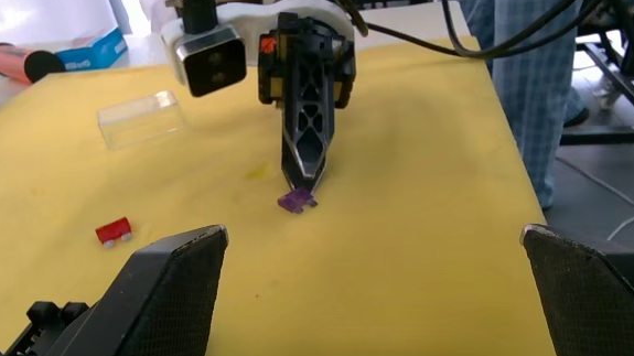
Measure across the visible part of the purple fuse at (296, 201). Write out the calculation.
Physical size ≈ 1.8 cm
Endpoints: (283, 208), (311, 195)
Size in the image = √((311 − 283)² + (208 − 195)²) = 31 px
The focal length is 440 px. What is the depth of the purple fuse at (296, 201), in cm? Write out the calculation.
Distance from the camera = focal length × physical size ÷ size in the image = 440 × 1.8 ÷ 31 = 25.5 cm
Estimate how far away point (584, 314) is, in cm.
7.8
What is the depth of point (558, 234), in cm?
8.9
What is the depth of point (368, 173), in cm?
27.5
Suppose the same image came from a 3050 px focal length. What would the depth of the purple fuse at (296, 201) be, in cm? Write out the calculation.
Distance from the camera = focal length × physical size ÷ size in the image = 3050 × 1.8 ÷ 31 = 177.1 cm
